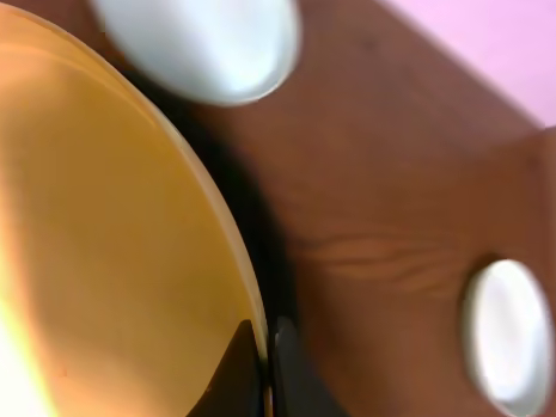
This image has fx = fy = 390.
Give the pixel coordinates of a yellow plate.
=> (32, 233)
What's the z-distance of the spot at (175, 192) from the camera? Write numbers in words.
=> eleven centimetres
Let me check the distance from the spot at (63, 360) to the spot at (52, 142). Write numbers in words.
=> eight centimetres
